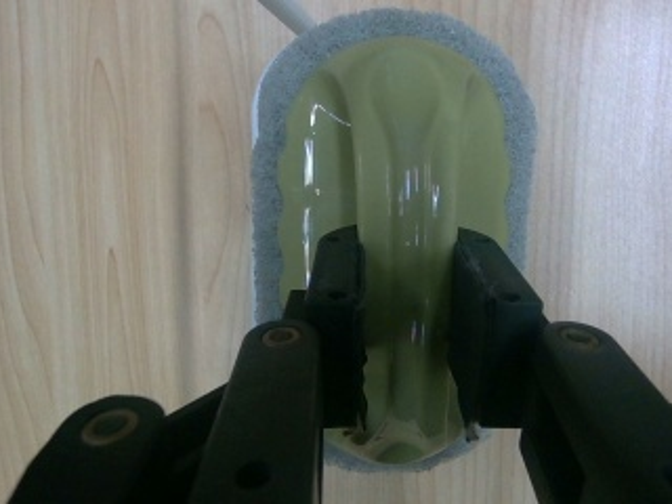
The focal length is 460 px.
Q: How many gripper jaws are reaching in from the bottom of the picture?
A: There are two gripper jaws.
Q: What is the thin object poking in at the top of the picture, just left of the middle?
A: A pale grey rod or cable
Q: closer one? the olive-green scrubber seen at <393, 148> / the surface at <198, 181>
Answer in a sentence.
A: Between the surface at <198, 181> and the olive-green scrubber seen at <393, 148>, the nearer to the camera turns out to be the olive-green scrubber seen at <393, 148>.
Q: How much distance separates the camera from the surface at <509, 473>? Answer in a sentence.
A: In camera coordinates, the surface at <509, 473> has a depth of 0.203 meters.
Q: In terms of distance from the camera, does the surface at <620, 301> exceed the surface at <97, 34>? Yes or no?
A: No.
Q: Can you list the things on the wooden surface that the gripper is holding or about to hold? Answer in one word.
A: Scrubber
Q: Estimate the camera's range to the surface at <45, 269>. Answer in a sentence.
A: Measured from the camera, the surface at <45, 269> is 0.263 meters away.
